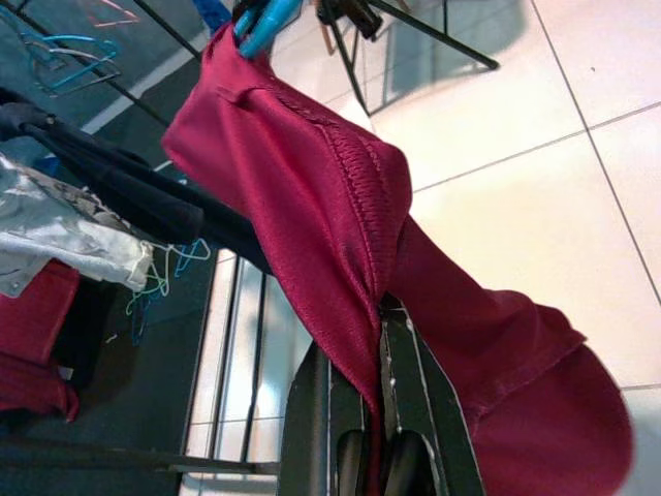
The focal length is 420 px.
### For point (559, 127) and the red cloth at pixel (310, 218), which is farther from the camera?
My answer is point (559, 127).

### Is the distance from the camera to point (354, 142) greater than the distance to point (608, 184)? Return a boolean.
False

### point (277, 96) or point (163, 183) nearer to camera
Point (277, 96) is the nearer one.

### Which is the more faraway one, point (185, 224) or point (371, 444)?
Point (185, 224), I'd say.

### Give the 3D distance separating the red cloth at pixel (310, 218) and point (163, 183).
I'd say 29.3 inches.

